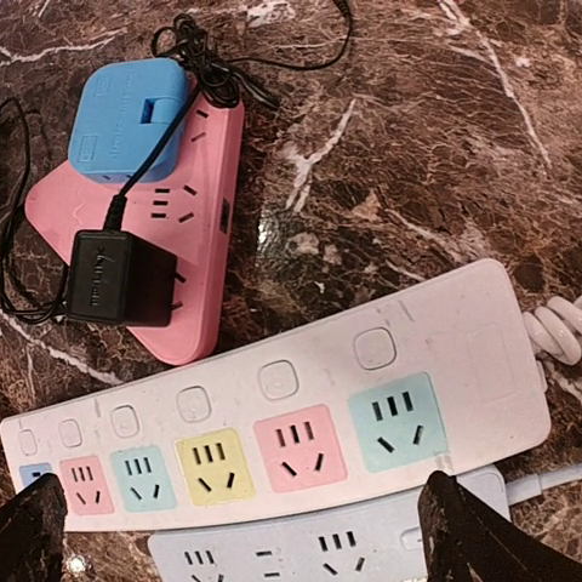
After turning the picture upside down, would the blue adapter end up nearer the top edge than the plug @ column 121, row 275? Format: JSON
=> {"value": "no"}
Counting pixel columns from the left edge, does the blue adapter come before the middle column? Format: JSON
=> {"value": "yes"}
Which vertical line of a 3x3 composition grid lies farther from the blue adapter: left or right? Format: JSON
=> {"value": "right"}
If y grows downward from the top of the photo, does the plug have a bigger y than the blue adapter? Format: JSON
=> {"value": "yes"}
